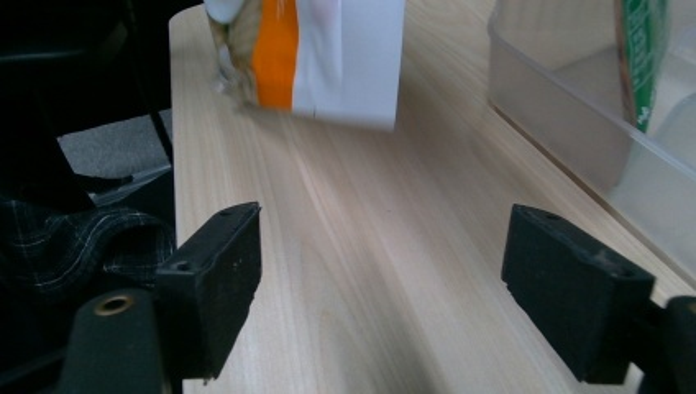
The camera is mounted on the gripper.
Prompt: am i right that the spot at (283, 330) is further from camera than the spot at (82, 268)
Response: No

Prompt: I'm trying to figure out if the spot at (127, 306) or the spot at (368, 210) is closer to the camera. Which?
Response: The spot at (127, 306)

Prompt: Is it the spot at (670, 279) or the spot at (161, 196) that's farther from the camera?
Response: The spot at (161, 196)

